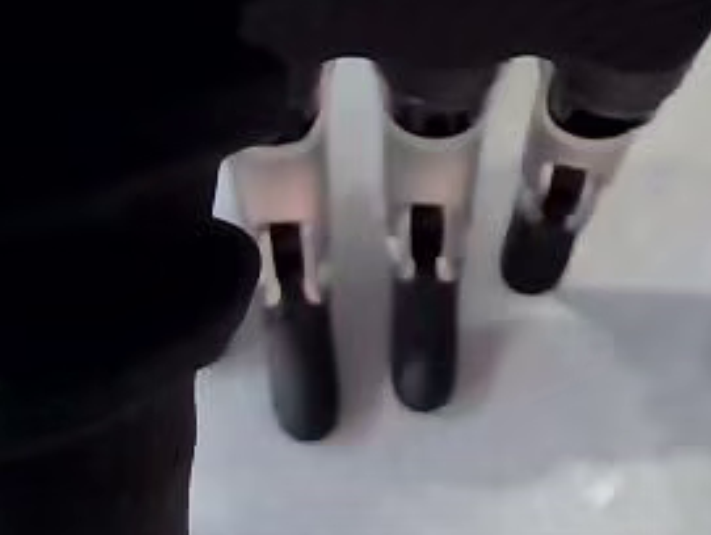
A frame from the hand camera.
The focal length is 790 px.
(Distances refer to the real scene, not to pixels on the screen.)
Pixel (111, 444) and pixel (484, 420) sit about 4.6 inches from each other.
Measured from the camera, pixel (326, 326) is 6.1 inches away.
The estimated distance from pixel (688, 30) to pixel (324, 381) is 3.9 inches.
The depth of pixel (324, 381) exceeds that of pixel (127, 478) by 4.0 inches.
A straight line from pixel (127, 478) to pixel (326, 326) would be 3.9 inches long.
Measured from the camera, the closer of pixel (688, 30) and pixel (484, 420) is pixel (688, 30).
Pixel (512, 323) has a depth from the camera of 6.3 inches.
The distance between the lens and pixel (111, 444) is 2.2 inches.
